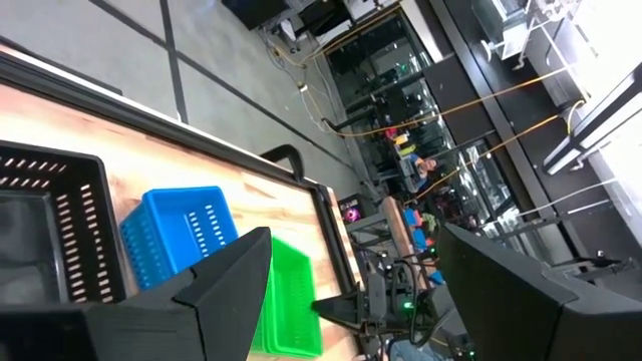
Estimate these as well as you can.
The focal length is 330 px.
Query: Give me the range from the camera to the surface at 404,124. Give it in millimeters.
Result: 4036
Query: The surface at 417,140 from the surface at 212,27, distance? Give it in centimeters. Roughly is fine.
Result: 265
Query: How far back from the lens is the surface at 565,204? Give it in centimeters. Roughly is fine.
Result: 368
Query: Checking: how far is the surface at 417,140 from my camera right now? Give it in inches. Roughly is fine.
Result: 161
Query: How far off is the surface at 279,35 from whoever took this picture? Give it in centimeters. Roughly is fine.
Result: 389
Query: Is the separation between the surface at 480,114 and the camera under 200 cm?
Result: no
